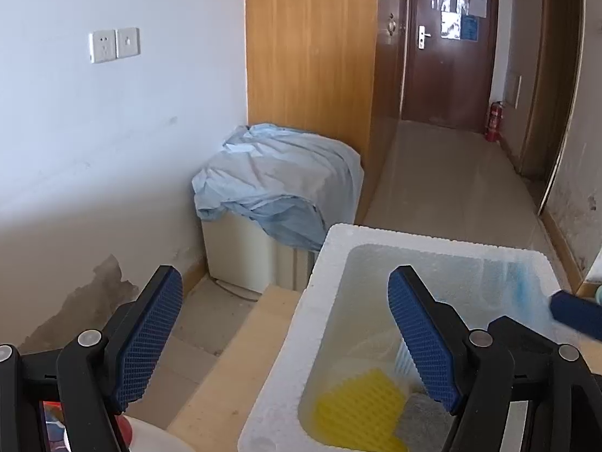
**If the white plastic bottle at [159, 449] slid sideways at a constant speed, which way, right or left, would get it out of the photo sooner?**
left

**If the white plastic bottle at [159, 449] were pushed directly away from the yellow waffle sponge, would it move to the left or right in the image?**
left

